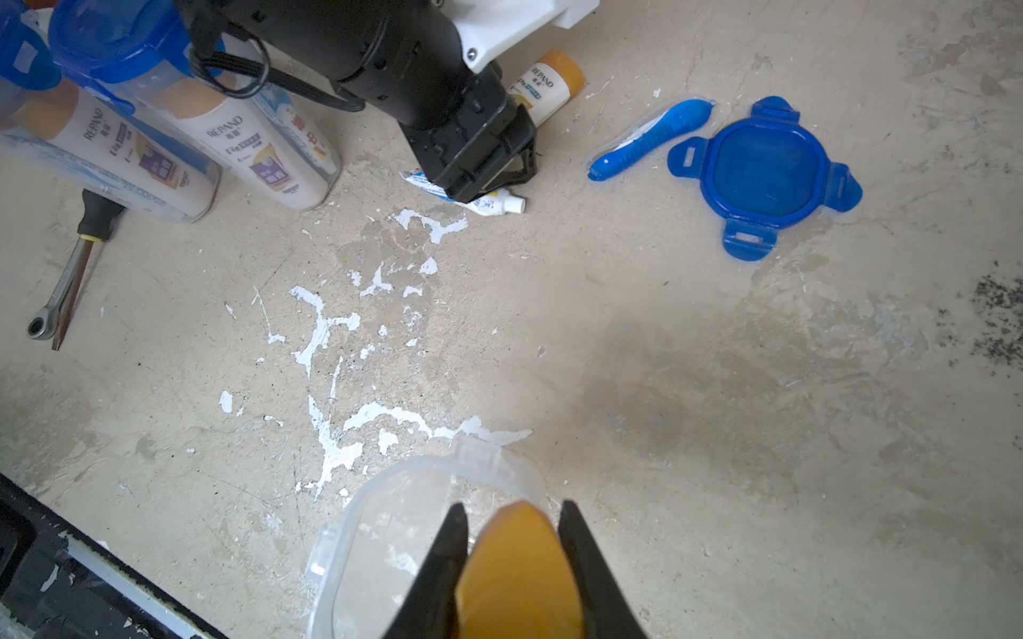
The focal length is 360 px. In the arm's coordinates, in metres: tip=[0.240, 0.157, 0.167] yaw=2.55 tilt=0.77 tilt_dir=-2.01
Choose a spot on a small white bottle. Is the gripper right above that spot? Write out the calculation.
Small white bottle: pixel (517, 581)
Going straight down, the gripper lands at: (511, 523)
Gap right in the image ~ 0.005 m
Gap up in the image ~ -0.004 m
Image right, in the arm's axes = (cos(yaw), sin(yaw)) = (cos(2.55), sin(2.55)) = (-0.830, 0.558)
Image up, in the arm's axes = (-sin(yaw), cos(yaw)) = (-0.558, -0.830)
Move = gap right * image right + gap up * image up = 0.005 * (-0.830, 0.558) + (-0.004) * (-0.558, -0.830) = (-0.002, 0.006) m
Goal = tip + move = (0.240, 0.157) + (-0.002, 0.006) = (0.238, 0.163) m
Distance to move = sqrt((-0.002)**2 + 0.006**2) = 0.006 m
Lined up (within 0.02 m)? 0.006 < 0.02, so yes
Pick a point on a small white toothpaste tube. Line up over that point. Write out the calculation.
Small white toothpaste tube: pixel (498, 204)
Going straight down, the gripper lands at: (511, 523)
Gap right in the image ~ -0.032 m
Gap up in the image ~ 0.187 m
Image right, in the arm's axes = (cos(yaw), sin(yaw)) = (cos(2.55), sin(2.55)) = (-0.830, 0.558)
Image up, in the arm's axes = (-sin(yaw), cos(yaw)) = (-0.558, -0.830)
Move = gap right * image right + gap up * image up = -0.032 * (-0.830, 0.558) + 0.187 * (-0.558, -0.830) = (-0.078, -0.173) m
Goal = tip + move = (0.240, 0.157) + (-0.078, -0.173) = (0.162, -0.016) m
Distance to move = sqrt((-0.078)**2 + (-0.173)**2) = 0.190 m
Lined up before moving (within 0.02 m)? 0.190 >= 0.02, so no
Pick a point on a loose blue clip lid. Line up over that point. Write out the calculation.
Loose blue clip lid: pixel (764, 172)
Going straight down, the gripper lands at: (511, 523)
Gap right in the image ~ 0.167 m
Gap up in the image ~ 0.196 m
Image right, in the arm's axes = (cos(yaw), sin(yaw)) = (cos(2.55), sin(2.55)) = (-0.830, 0.558)
Image up, in the arm's axes = (-sin(yaw), cos(yaw)) = (-0.558, -0.830)
Move = gap right * image right + gap up * image up = 0.167 * (-0.830, 0.558) + 0.196 * (-0.558, -0.830) = (-0.248, -0.069) m
Goal = tip + move = (0.240, 0.157) + (-0.248, -0.069) = (-0.008, 0.088) m
Distance to move = sqrt((-0.248)**2 + (-0.069)**2) = 0.257 m
Lined up before moving (within 0.02 m)? 0.257 >= 0.02, so no
